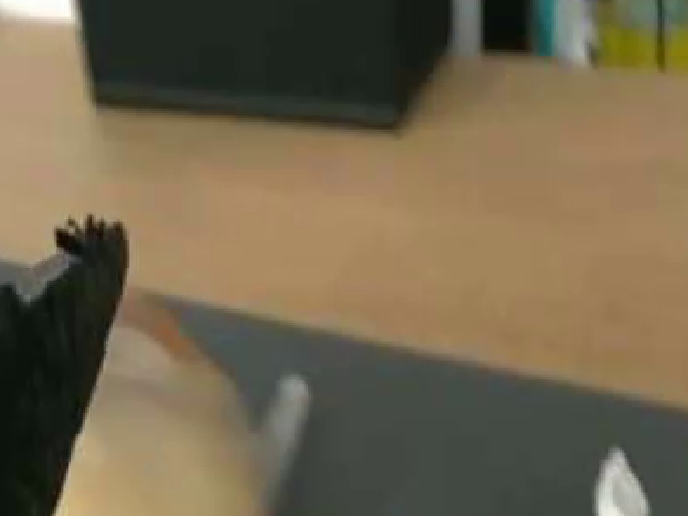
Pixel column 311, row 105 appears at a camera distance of 17.8 in.
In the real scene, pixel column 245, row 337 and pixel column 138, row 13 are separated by 8.5 in, point to point.
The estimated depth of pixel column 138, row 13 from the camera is 18.9 in.
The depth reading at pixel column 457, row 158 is 16.3 in.
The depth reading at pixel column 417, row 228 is 14.6 in.
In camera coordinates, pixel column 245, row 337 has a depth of 12.6 in.
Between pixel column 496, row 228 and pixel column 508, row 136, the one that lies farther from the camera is pixel column 508, row 136.
